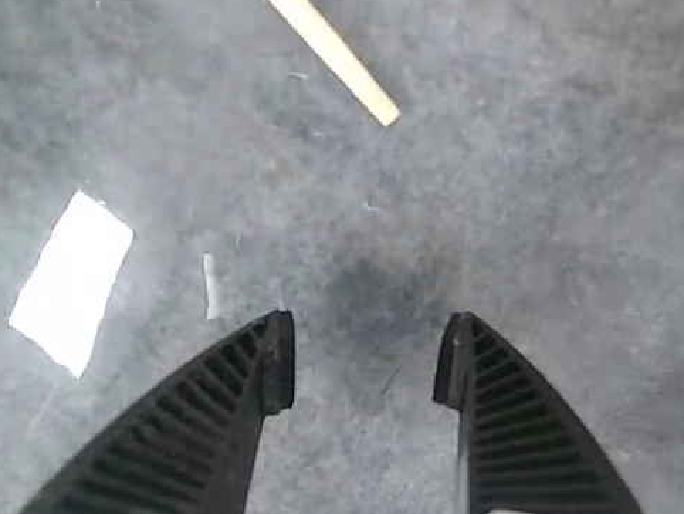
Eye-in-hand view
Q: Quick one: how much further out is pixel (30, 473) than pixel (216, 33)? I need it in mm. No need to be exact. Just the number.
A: 26
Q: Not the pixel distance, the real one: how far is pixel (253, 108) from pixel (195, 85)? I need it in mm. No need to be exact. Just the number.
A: 13
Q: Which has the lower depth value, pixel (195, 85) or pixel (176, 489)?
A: pixel (176, 489)
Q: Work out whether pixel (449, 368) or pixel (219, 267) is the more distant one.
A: pixel (219, 267)
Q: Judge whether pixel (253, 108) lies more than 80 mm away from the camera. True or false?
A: True.
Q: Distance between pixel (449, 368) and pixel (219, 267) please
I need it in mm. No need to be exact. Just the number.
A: 57
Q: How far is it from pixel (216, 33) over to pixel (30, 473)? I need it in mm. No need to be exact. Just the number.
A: 112
